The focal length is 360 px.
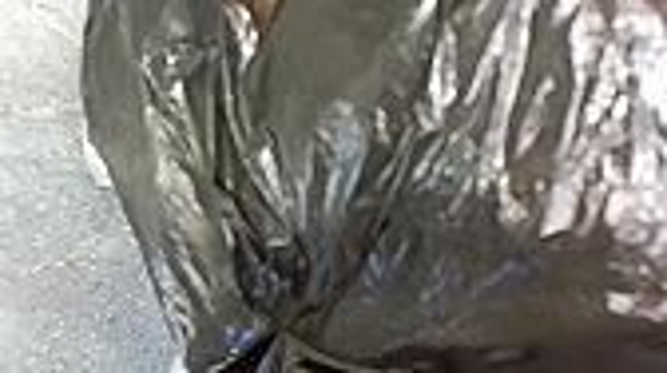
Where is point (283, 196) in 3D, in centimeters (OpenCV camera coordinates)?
(-1.7, 0.4, 12.7)

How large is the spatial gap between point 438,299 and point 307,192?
2.29 inches

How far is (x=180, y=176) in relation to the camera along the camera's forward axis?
137 millimetres

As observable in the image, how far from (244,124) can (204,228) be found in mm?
41

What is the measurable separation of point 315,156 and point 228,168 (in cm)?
3.5

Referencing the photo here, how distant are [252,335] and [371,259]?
5.5cm

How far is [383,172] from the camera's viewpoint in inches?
4.87

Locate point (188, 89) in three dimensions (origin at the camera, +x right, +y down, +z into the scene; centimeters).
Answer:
(-5.6, -3.8, 14.0)

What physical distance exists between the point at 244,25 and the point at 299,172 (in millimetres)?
64

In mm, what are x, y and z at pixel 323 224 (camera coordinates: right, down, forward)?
(-3, 13, 125)

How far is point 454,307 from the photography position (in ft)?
0.41

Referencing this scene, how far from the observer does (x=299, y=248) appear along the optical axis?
0.13 m

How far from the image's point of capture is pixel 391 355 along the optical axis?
0.417 ft

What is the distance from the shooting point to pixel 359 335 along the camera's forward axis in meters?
0.13

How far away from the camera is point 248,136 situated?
0.13 m

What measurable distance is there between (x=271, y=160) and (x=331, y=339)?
0.07 metres

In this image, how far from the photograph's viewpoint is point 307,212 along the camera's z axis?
0.12 meters

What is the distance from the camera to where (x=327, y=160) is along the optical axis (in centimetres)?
12.3
